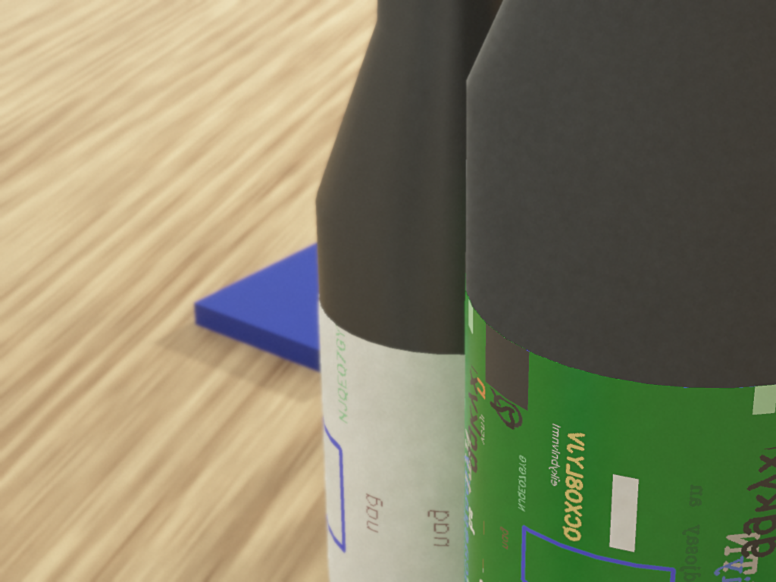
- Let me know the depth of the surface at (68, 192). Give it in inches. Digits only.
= 28.7
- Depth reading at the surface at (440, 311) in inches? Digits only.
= 13.3
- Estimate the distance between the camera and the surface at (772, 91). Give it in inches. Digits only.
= 9.4
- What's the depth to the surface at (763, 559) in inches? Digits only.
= 10.6
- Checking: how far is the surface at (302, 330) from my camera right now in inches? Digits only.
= 23.0
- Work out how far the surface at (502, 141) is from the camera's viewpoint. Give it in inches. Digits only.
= 10.2
